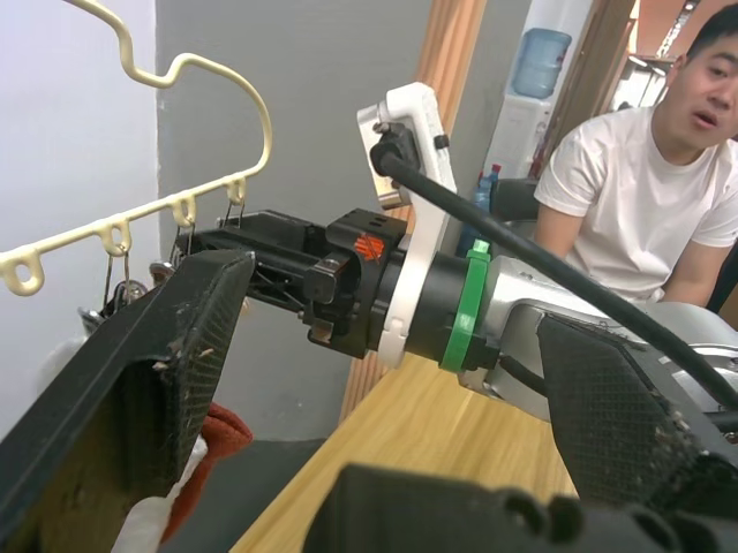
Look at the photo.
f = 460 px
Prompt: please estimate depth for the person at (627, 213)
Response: 92.2 centimetres

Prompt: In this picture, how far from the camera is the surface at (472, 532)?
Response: 4.8 centimetres

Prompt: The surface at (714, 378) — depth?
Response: 12.3 centimetres

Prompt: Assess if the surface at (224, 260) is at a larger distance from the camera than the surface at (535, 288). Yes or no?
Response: No

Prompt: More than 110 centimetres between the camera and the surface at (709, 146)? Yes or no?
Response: No

